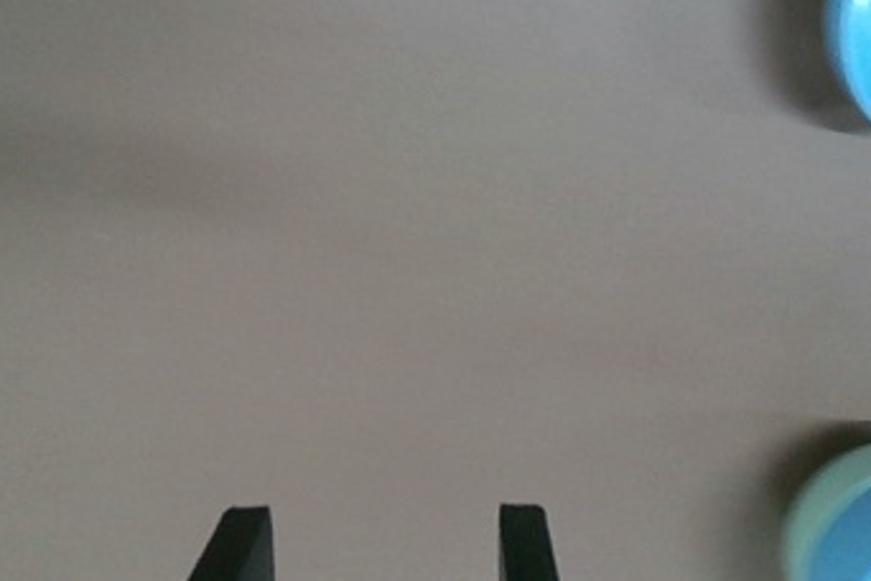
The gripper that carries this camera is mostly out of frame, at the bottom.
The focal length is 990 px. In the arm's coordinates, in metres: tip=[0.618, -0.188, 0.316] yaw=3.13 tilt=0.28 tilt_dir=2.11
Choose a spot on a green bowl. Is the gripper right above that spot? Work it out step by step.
Green bowl: at (818, 513)
Going straight down, the gripper lands at: (322, 104)
Error right in the image ≈ 0.252 m
Error up in the image ≈ -0.230 m
Image right, in the arm's axes = (cos(yaw), sin(yaw)) = (cos(3.13), sin(3.13)) = (-1.000, 0.012)
Image up, in the arm's axes = (-sin(yaw), cos(yaw)) = (-0.012, -1.000)
Move = error right · image right + error up · image up = 0.252 · (-1.000, 0.012) + (-0.230) · (-0.012, -1.000) = (-0.249, 0.233) m
Target = tip + move = (0.618, -0.188) + (-0.249, 0.233) = (0.369, 0.045) m
Distance to move = √((-0.249)² + 0.233²) = 0.341 m
Lined up (within 0.02 m)? 0.341 ≥ 0.02, so no
